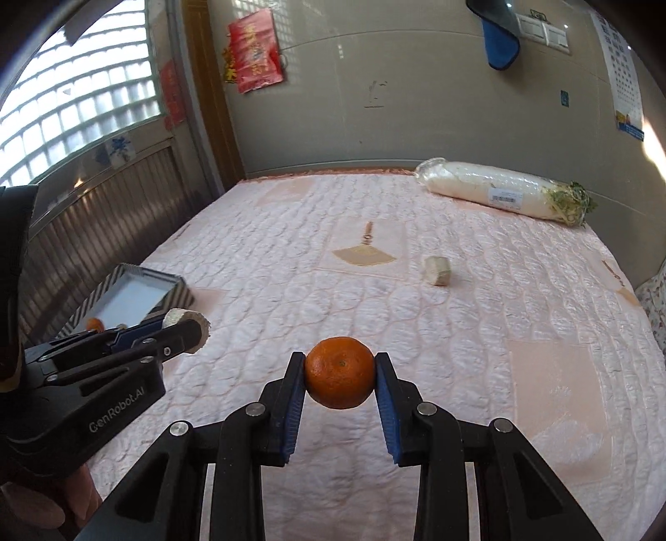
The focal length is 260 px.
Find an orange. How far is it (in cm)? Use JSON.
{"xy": [338, 365], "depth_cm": 10.4}
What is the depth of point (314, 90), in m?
0.55
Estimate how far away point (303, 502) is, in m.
0.12
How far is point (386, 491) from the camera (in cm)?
12.1
